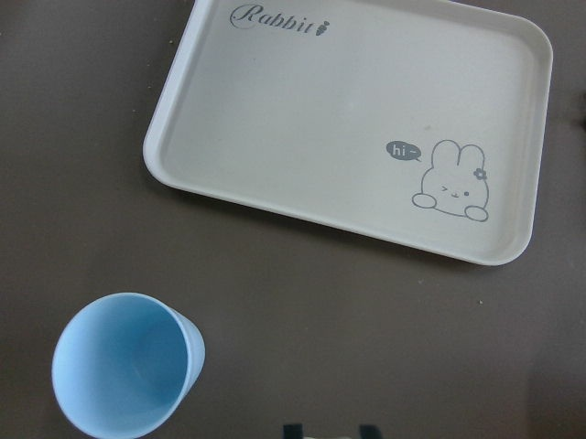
| range offset the spot at <63, 137> behind the spot at <60, 385> (inches) | 5 |
| the spot at <513, 369> z distance from camera (inches) | 12 |
| the spot at <384, 132> z-depth (inches) | 14 |
| the spot at <501, 100> depth from viewpoint (inches) | 14 |
